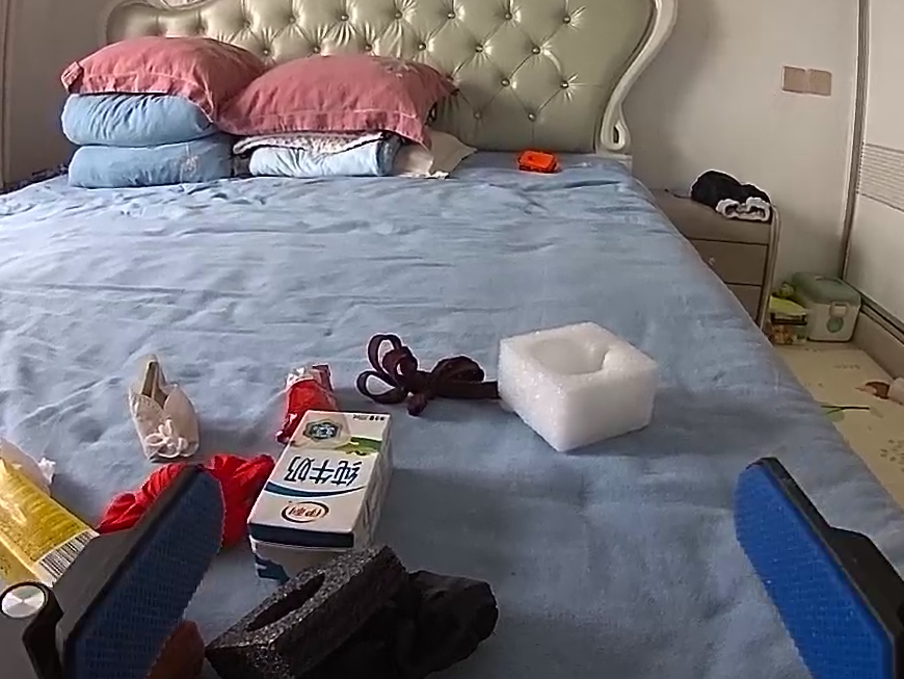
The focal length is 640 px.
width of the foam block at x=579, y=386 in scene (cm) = 11.1
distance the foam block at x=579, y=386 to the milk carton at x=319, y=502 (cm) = 18.6
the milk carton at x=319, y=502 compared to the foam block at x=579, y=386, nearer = milk carton
